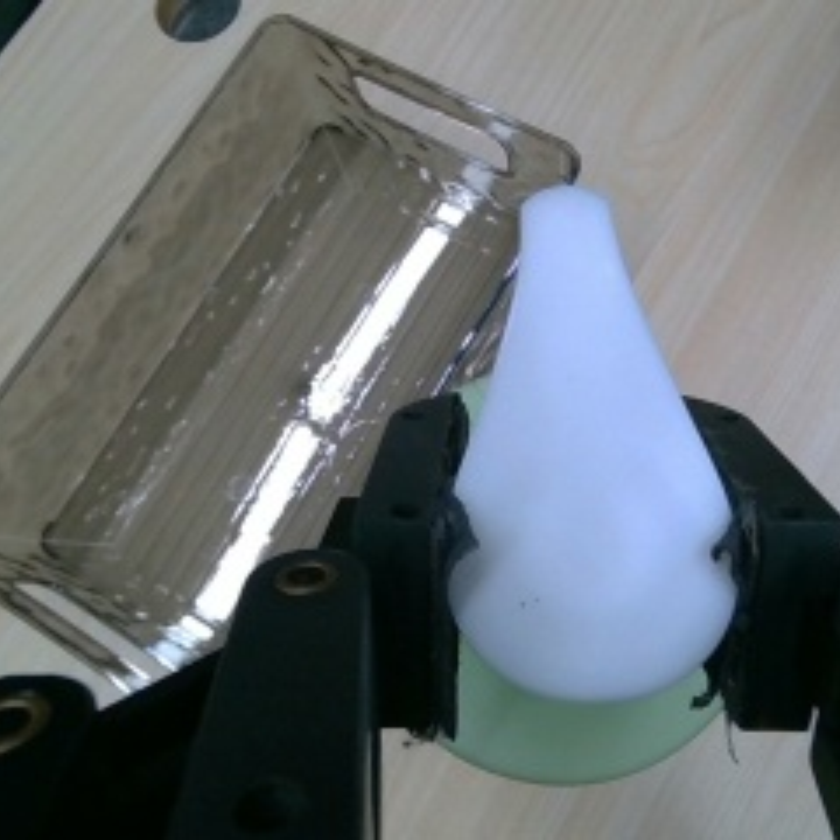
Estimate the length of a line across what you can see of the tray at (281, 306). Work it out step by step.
Physical span ≈ 26.1 cm
Opposite edges: (54, 639), (446, 93)
Apparent span = √((446 − 54)² + (639 − 93)²) = 672 px
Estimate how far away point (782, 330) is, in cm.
35.8
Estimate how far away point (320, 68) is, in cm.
34.9
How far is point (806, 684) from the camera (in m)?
0.081
